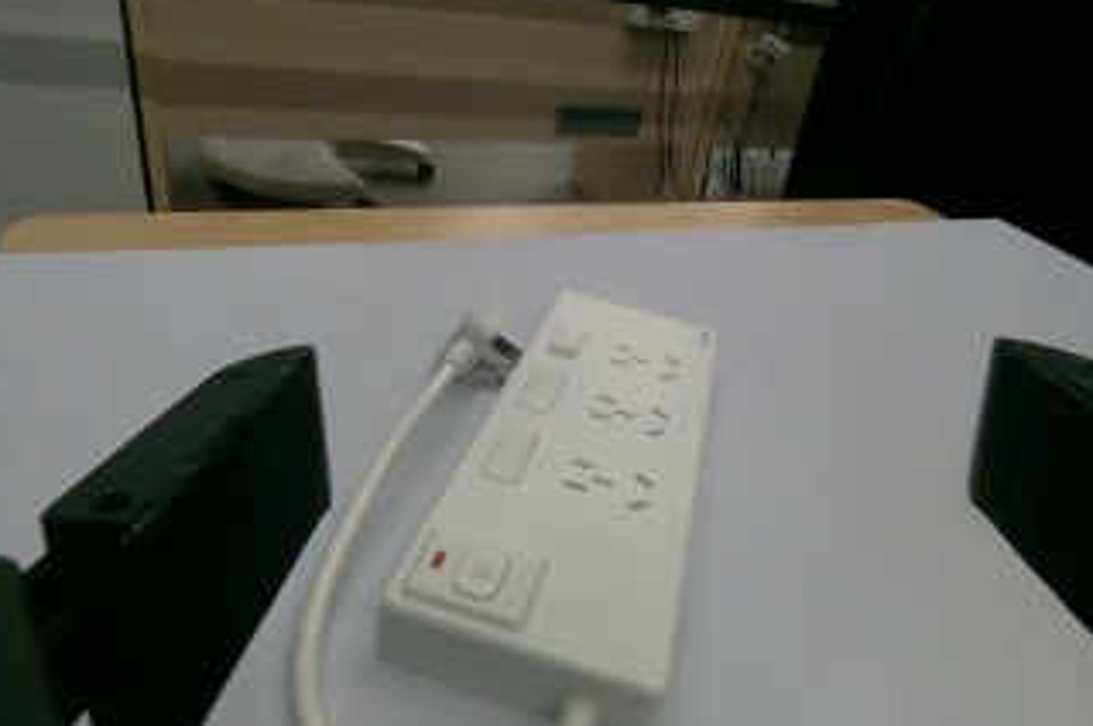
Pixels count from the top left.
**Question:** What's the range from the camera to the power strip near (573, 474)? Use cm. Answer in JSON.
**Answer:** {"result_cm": 27.4}

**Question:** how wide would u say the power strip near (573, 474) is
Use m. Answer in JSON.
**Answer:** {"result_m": 0.082}

